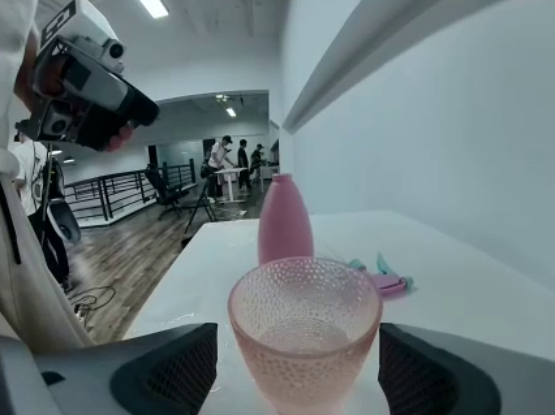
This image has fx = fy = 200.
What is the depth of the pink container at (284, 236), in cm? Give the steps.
Actual span ~ 6.2 cm
Edge pixels: (261, 220), (306, 214)
Span in the image = sqrt((306 - 261)**2 + (220 - 214)**2) = 45 px
Distance from the camera = focal length * actual span / span in the image = 200 * 6.2 / 45 = 27.6 cm
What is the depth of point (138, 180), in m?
3.980
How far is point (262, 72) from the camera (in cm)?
290.8
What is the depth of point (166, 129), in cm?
431.7
